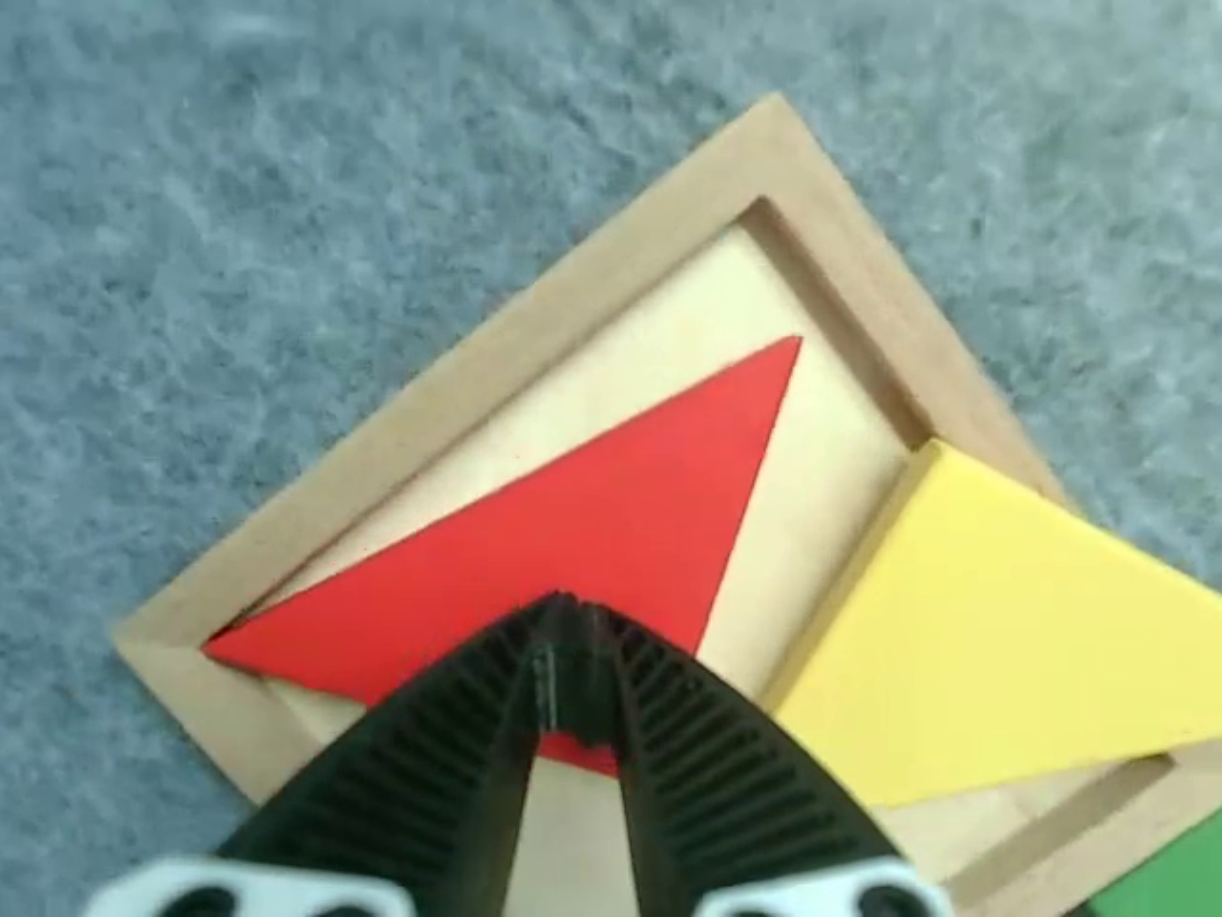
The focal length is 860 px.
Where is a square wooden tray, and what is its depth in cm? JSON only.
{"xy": [499, 342], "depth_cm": 11.7}
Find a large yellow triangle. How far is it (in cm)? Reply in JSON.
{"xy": [993, 633], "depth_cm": 12.1}
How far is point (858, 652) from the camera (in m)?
0.122
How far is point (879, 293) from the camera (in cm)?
11.8
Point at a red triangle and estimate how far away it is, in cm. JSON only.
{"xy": [632, 499], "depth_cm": 12.5}
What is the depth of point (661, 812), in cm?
8.7
